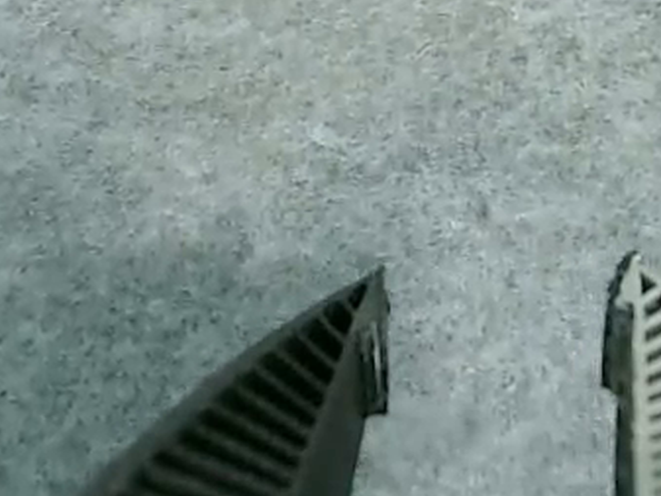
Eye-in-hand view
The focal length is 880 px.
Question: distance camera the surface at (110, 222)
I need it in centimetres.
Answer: Around 21.6 cm

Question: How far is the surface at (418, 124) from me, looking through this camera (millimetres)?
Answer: Around 213 mm

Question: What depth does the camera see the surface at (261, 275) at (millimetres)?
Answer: Around 204 mm

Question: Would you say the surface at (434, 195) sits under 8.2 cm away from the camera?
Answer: No

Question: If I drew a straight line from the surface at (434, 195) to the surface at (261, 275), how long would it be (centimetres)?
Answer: Around 4.3 cm

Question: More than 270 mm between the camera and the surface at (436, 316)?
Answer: No

